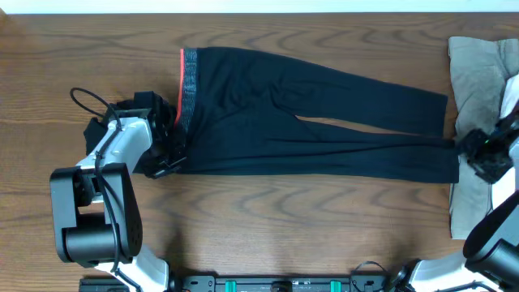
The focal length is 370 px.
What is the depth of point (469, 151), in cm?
77.6
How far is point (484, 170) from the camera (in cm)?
76.5
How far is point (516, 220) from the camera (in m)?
0.45
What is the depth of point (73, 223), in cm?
46.6
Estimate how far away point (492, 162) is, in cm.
72.3
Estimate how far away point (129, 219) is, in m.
0.48
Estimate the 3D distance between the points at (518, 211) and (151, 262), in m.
0.55
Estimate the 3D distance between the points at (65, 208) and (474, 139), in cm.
77.1
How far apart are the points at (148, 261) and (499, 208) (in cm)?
52.9
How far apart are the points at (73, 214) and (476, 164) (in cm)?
75.1
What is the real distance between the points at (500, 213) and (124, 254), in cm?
48.1
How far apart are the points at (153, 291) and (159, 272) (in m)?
0.03
